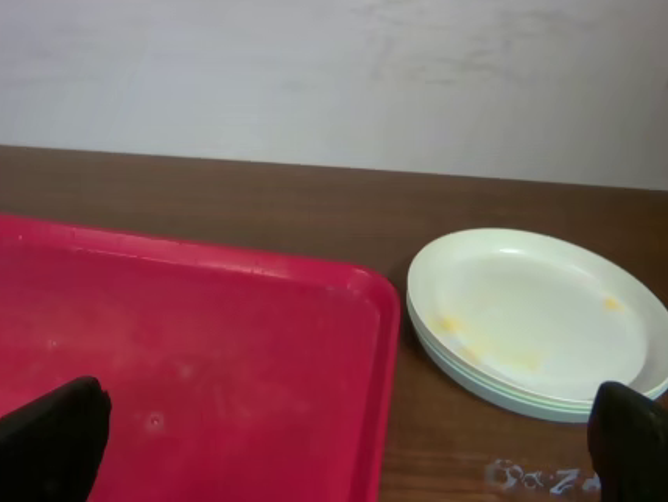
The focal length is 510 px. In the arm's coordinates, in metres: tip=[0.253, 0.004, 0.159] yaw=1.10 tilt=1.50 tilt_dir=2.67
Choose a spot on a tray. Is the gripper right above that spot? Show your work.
Tray: at (134, 348)
Going straight down, the gripper lands: below the image
Gap right in the image ≈ -0.135 m
Gap up in the image ≈ 0.188 m
Image right, in the arm's axes = (cos(yaw), sin(yaw)) = (cos(1.10), sin(1.10)) = (0.454, 0.891)
Image up, in the arm's axes = (-sin(yaw), cos(yaw)) = (-0.891, 0.454)
Move = gap right * image right + gap up * image up = -0.135 * (0.454, 0.891) + 0.188 * (-0.891, 0.454) = (-0.229, -0.035) m
Goal = tip + move = (0.253, 0.004) + (-0.229, -0.035) = (0.024, -0.031) m
Length of the move = sqrt((-0.229)^2 + (-0.035)^2) = 0.232 m
Lined up (within 0.02 m)? 0.232 >= 0.02, so no
